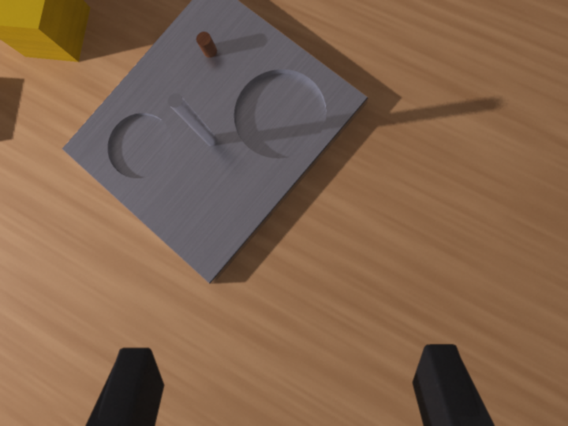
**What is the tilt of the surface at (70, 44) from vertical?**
0°.

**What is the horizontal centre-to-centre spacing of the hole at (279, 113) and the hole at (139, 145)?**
8 centimetres.

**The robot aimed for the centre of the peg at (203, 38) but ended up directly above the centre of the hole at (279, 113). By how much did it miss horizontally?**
5 centimetres.

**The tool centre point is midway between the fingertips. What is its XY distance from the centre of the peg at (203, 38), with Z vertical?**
15 centimetres.

